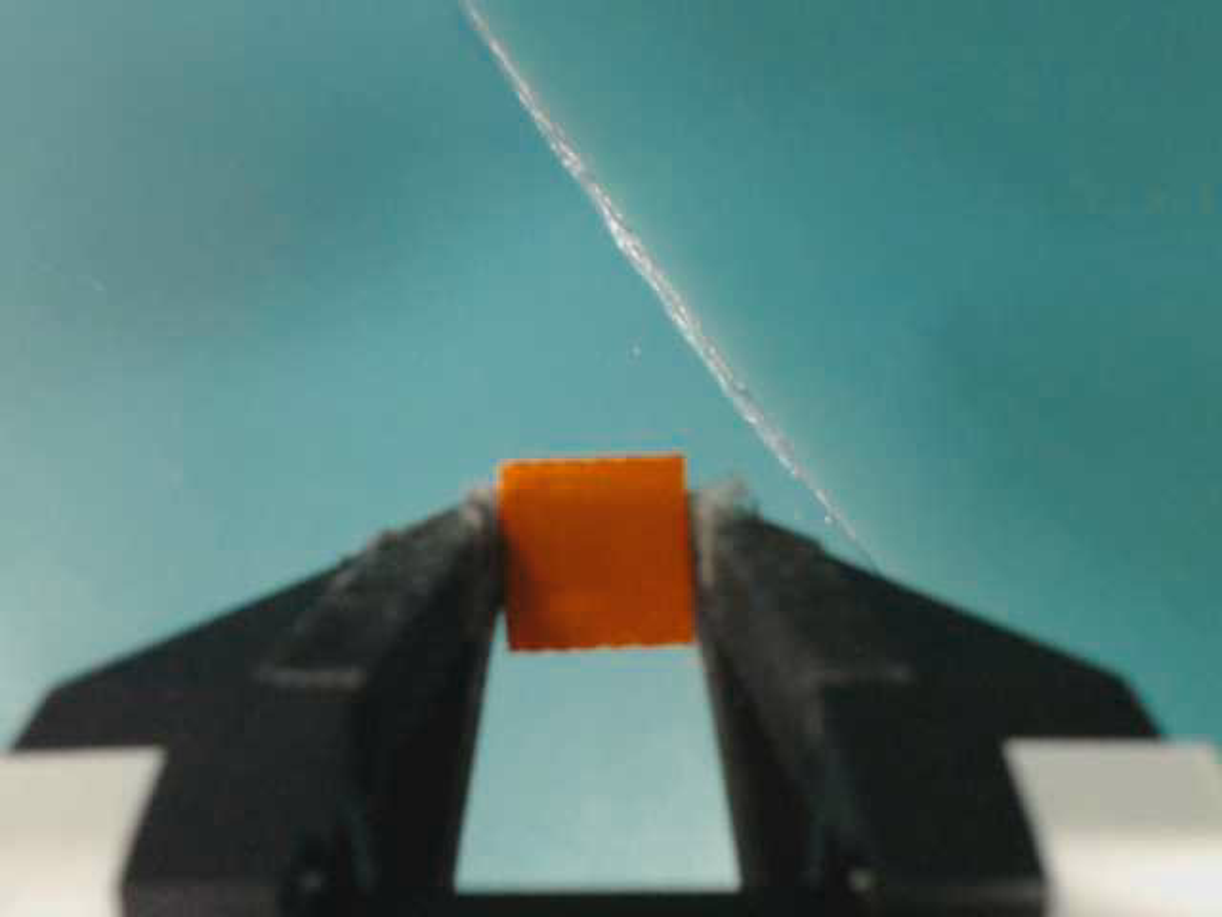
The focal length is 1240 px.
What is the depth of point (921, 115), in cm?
32.1
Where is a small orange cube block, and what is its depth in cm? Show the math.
Location: (594, 551)
Edges: (591, 456), (599, 647)
Apparent size = sqrt((599 - 591)^2 + (647 - 456)^2) = 191 px
Real size: about 2.4 cm
Distance = focal length * real size / apparent size = 1240 * 2.4 / 191 = 15.6 cm
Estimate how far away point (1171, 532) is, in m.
0.327
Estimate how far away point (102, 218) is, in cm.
32.6
